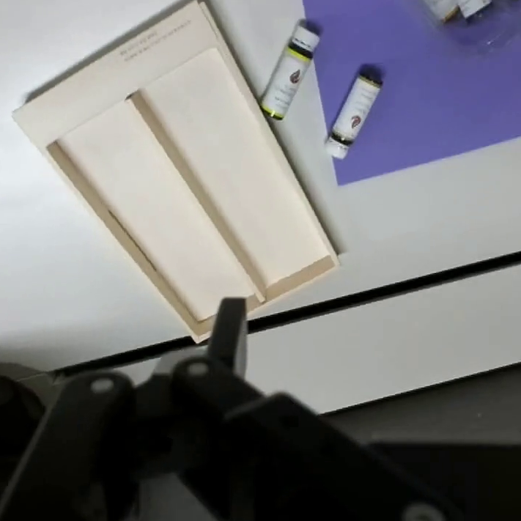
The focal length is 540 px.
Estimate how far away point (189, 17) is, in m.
0.426
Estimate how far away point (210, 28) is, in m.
0.433
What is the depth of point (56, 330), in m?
0.586
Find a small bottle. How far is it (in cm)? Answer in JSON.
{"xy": [294, 64], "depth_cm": 46.2}
